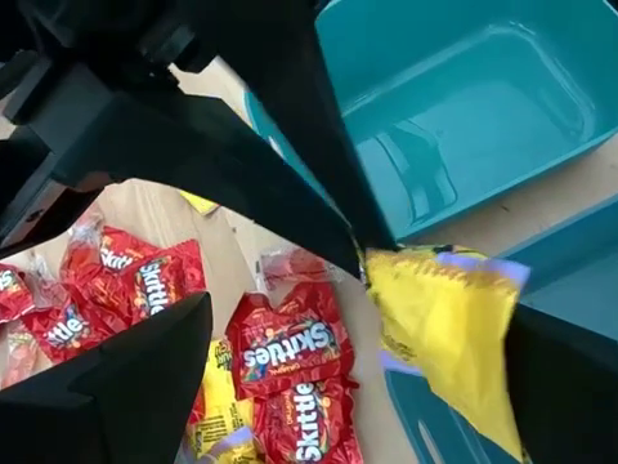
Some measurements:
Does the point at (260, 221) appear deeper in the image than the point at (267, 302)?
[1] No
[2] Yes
1
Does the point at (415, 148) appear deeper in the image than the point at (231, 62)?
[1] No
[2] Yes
2
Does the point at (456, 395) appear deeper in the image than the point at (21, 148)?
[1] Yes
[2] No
2
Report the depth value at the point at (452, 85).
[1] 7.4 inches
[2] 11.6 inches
2
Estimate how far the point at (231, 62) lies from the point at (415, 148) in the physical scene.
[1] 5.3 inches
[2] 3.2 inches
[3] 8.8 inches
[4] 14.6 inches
3
